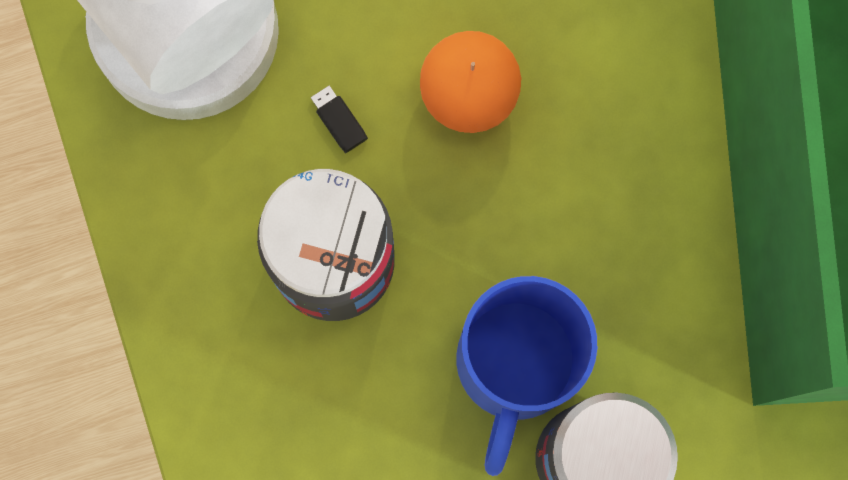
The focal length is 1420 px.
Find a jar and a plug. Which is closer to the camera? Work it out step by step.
Jar: at (327, 244), depth ≈ 78.1 cm
Plug: at (339, 119), depth ≈ 89.9 cm
Comparison: 78.1 < 89.9
Closer: jar
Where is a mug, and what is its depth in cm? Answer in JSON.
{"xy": [524, 354], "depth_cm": 87.8}
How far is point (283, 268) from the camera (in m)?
0.78
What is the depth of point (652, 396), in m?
0.88
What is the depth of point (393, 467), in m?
0.87
